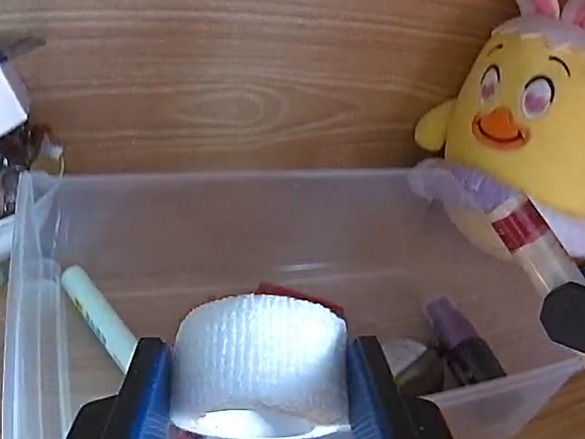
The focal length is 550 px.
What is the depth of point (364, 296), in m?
0.349
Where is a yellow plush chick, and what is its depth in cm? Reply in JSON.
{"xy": [543, 112], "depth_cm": 32.7}
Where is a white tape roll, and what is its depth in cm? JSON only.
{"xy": [258, 369], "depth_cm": 10.7}
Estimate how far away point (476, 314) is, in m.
0.316
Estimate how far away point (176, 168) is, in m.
0.412
